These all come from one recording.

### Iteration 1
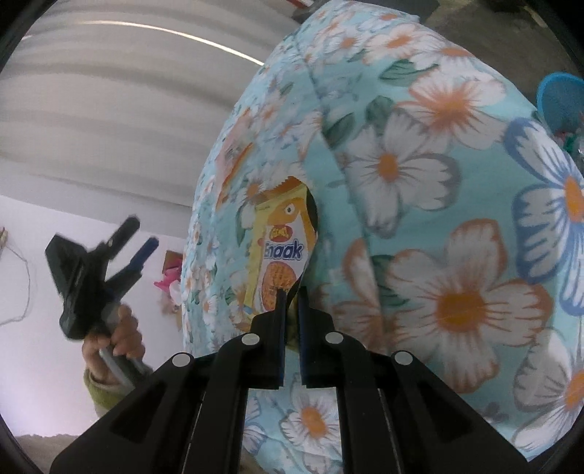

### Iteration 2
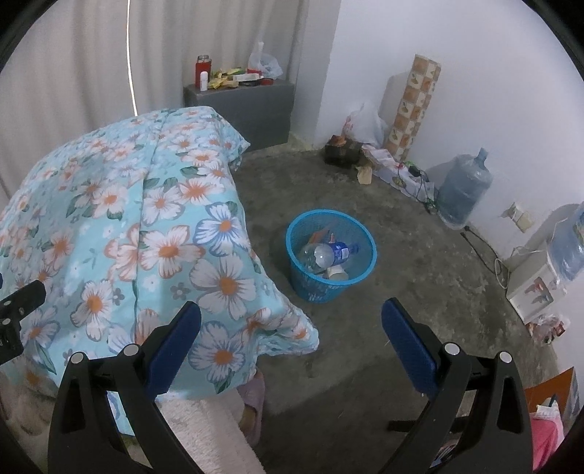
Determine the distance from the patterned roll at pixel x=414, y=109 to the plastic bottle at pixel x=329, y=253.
Approx. 1.084 m.
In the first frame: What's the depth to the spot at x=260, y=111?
Approx. 0.273 m.
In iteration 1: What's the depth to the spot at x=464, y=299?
Approx. 0.064 m.
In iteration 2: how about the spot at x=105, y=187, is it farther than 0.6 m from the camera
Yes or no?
No.
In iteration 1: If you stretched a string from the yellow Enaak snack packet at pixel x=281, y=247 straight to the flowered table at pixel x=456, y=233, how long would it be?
Approx. 0.098 m.
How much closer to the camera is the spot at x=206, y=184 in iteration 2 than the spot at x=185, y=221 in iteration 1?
1.080 m.
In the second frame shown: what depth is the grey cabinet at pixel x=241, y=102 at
Approx. 0.949 m.
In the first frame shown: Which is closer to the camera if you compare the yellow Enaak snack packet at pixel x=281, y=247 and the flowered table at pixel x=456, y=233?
The flowered table.
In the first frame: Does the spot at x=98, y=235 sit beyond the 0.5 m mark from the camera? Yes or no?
Yes.
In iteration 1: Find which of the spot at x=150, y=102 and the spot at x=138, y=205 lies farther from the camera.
The spot at x=138, y=205.
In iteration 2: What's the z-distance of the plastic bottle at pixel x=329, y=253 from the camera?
Approx. 0.545 m.
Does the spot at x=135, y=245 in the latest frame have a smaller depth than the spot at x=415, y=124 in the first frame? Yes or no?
No.
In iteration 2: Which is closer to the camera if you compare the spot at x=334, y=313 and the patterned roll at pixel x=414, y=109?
The spot at x=334, y=313.
